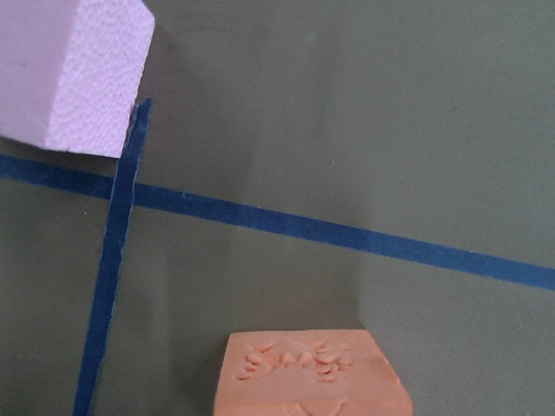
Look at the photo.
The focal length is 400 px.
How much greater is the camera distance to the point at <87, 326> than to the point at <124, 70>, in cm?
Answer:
2.8 cm
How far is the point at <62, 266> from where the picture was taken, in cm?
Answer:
17.6 cm
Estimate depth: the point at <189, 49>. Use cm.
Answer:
17.1 cm
